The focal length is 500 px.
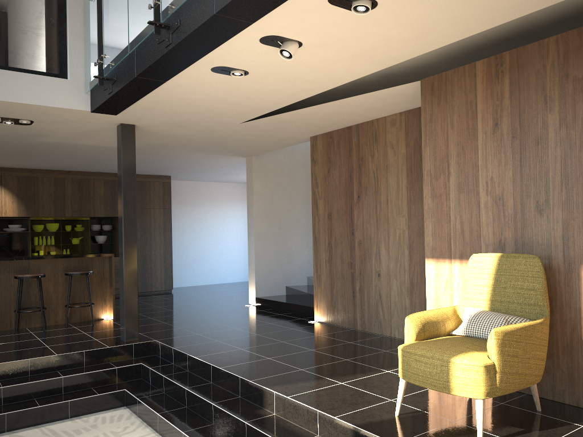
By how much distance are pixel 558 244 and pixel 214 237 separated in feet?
34.2

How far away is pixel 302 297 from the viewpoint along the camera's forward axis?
844 cm

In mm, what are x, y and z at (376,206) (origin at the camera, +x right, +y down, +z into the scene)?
(1064, -240, 6312)

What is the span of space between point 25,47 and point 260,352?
22.8 metres

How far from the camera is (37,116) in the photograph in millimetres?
5804

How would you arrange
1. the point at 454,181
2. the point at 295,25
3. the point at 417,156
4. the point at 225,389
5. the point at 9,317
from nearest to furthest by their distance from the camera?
1. the point at 295,25
2. the point at 454,181
3. the point at 225,389
4. the point at 417,156
5. the point at 9,317

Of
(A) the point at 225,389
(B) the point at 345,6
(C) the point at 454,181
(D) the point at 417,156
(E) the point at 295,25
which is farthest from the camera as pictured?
(D) the point at 417,156

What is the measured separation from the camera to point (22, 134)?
6.72m

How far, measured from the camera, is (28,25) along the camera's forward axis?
20.9 metres

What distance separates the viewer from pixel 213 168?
10.7 meters

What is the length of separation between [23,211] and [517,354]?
377 inches

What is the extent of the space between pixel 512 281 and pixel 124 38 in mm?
3776

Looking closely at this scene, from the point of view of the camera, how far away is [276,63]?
4172 mm

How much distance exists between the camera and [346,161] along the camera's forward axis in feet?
22.2

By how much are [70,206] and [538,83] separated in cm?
926

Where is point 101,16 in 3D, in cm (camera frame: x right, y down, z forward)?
(-187, -205, 495)

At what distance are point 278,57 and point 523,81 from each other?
1.92m

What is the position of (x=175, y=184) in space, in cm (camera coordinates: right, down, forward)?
(-293, -103, 1272)

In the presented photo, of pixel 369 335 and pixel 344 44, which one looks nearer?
pixel 344 44

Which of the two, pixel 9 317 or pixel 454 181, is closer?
pixel 454 181

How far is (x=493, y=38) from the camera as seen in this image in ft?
15.1

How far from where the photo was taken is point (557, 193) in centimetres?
370

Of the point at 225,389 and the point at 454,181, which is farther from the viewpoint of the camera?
the point at 225,389
